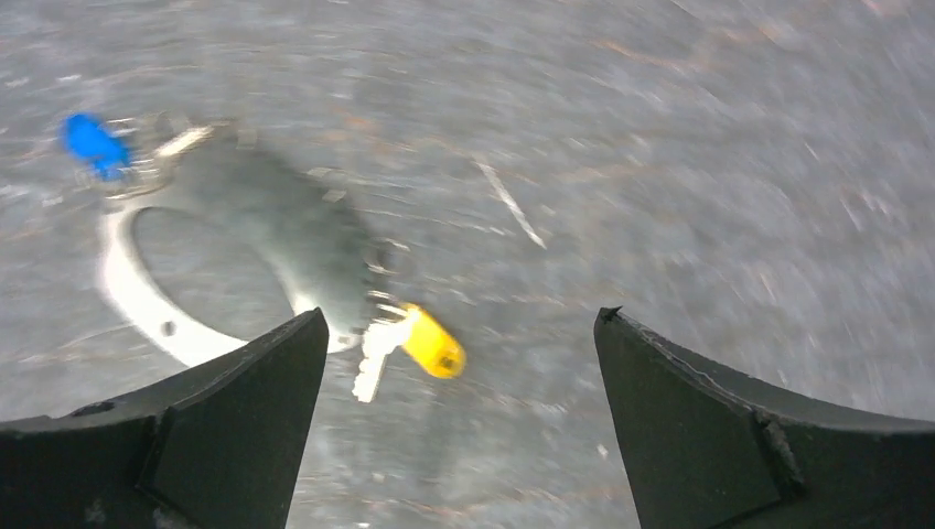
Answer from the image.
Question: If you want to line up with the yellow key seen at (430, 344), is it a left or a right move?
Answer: left

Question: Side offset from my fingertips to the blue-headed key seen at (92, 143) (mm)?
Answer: 203 left

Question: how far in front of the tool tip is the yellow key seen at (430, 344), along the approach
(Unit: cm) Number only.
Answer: 5.1

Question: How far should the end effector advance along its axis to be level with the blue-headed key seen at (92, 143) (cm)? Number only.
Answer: 13.4

